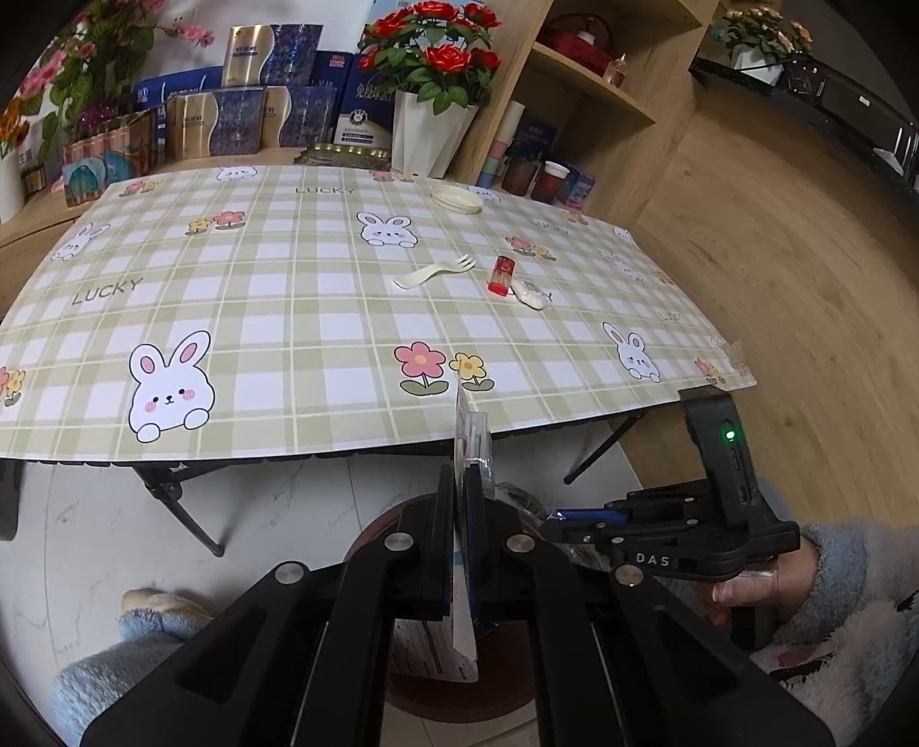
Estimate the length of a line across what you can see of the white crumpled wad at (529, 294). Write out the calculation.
Actual size ~ 4.8 cm
Edges: (511, 281), (545, 306)
Size in the image = sqrt((545 - 511)**2 + (306 - 281)**2) = 42 px
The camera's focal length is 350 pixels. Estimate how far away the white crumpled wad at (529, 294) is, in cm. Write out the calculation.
Distance from the camera = focal length * actual size / size in the image = 350 * 4.8 / 42 = 40.0 cm
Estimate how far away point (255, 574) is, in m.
0.502
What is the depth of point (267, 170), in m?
0.454
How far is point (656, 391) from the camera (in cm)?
37.0
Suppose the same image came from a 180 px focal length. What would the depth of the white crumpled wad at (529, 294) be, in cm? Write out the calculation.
Distance from the camera = focal length * actual size / size in the image = 180 * 4.8 / 42 = 20.6 cm
